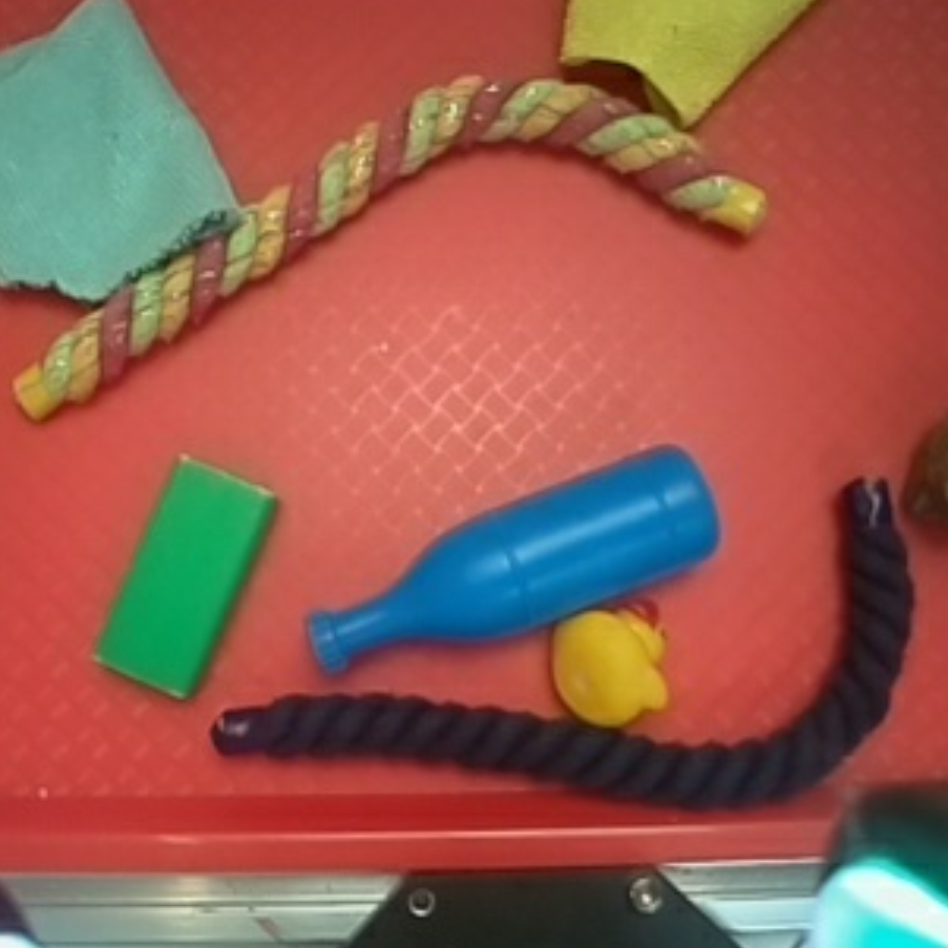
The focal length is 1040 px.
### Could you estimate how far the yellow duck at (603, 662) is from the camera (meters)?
0.282 meters

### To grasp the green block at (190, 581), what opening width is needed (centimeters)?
3.0 centimeters

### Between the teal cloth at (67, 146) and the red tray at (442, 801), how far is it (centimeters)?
21.8 centimeters

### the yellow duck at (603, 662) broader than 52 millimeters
no

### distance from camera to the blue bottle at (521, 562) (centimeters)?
27.6 centimeters

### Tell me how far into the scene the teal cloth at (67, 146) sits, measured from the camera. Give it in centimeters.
29.9 centimeters

